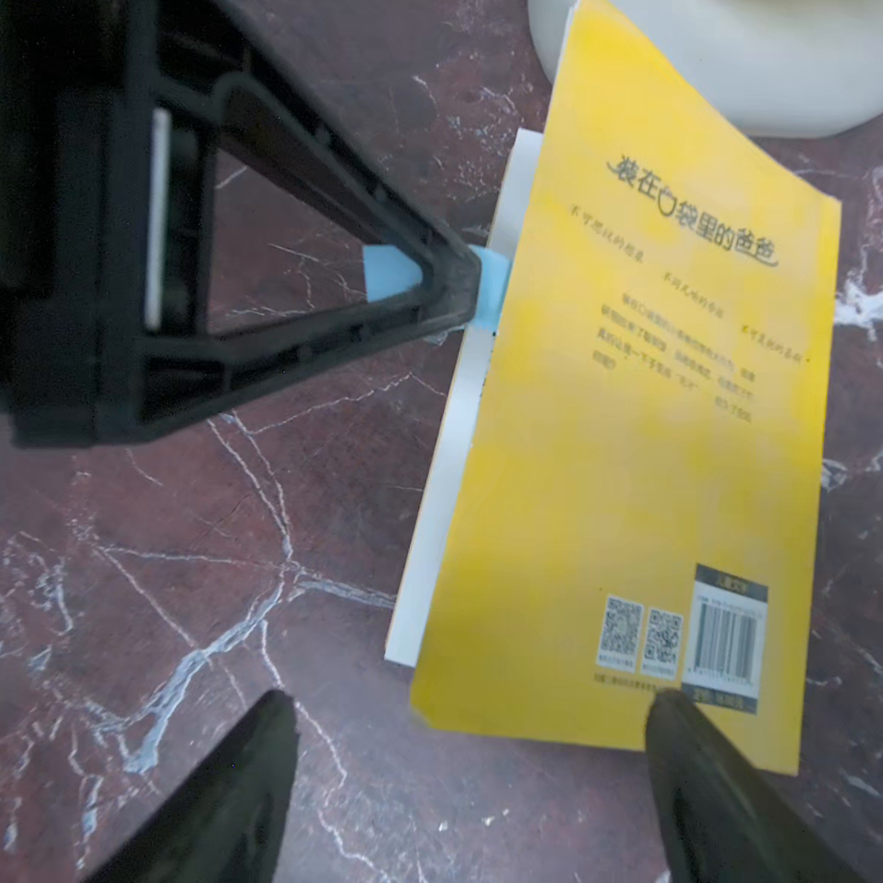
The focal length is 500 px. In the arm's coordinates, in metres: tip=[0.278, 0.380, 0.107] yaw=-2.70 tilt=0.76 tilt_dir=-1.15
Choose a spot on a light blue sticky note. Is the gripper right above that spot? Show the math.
Light blue sticky note: pixel (492, 288)
Going straight down, the gripper lands at: (469, 689)
Offset right in the image ≈ 0.005 m
Offset up in the image ≈ 0.094 m
Image right, in the arm's axes = (cos(yaw), sin(yaw)) = (cos(-2.70), sin(-2.70)) = (-0.904, -0.427)
Image up, in the arm's axes = (-sin(yaw), cos(yaw)) = (0.427, -0.904)
Move = offset right × image right + offset up × image up = 0.005 × (-0.904, -0.427) + 0.094 × (0.427, -0.904) = (0.036, -0.087) m
New position = tip + move = (0.278, 0.380) + (0.036, -0.087) = (0.314, 0.293) m
Length of the move = √(0.036² + (-0.087)²) = 0.094 m
Lined up (within 0.02 m)? 0.094 ≥ 0.02, so no
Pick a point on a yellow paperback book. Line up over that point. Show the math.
Yellow paperback book: pixel (633, 454)
Going straight down, the gripper lands at: (469, 689)
Offset right in the image ≈ 0.049 m
Offset up in the image ≈ 0.060 m
Image right, in the arm's axes = (cos(yaw), sin(yaw)) = (cos(-2.70), sin(-2.70)) = (-0.904, -0.427)
Image up, in the arm's axes = (-sin(yaw), cos(yaw)) = (0.427, -0.904)
Move = offset right × image right + offset up × image up = 0.049 × (-0.904, -0.427) + 0.060 × (0.427, -0.904) = (-0.019, -0.075) m
New position = tip + move = (0.278, 0.380) + (-0.019, -0.075) = (0.259, 0.305) m
Length of the move = √((-0.019)² + (-0.075)²) = 0.077 m
Lined up already (within 0.02 m)? 0.077 ≥ 0.02, so no
